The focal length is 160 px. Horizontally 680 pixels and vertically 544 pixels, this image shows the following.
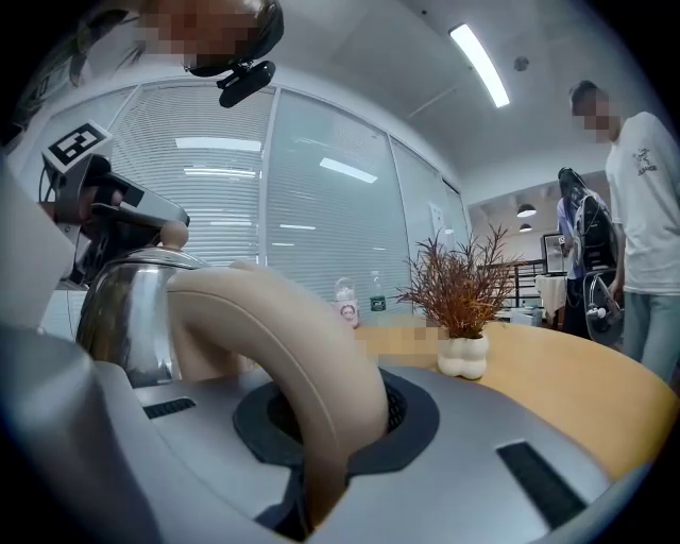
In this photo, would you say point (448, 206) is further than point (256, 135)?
Yes

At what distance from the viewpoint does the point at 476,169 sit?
2.206 meters

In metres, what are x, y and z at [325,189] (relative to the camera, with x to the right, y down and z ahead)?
(-0.095, -0.483, 0.878)

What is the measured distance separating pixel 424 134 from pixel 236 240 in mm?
2925

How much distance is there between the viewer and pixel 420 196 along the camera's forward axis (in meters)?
1.462

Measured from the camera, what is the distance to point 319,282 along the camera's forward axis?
0.819m

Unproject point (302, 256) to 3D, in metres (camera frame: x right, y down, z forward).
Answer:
(-0.196, -0.076, 0.780)

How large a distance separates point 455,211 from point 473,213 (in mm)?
1973

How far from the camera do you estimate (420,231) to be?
1.370 meters

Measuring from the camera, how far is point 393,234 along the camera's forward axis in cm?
115.7

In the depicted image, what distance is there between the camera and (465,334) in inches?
8.68

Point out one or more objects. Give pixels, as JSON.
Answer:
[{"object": "curved handle", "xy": [308, 339]}]

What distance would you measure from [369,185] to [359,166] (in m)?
0.162

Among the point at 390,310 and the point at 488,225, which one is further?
the point at 488,225

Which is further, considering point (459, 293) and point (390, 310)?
point (390, 310)

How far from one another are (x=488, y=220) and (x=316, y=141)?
4.349 m

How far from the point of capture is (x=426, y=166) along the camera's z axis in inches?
66.83

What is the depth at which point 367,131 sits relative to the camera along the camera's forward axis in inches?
45.21
